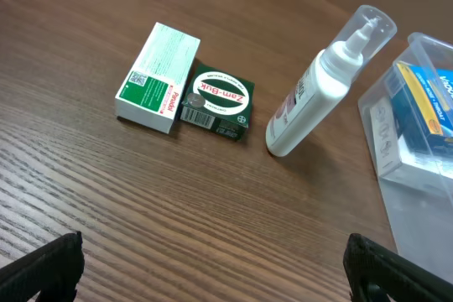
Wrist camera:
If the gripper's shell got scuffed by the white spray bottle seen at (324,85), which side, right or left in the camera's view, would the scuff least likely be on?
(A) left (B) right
A
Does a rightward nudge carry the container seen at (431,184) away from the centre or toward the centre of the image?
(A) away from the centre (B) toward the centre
A
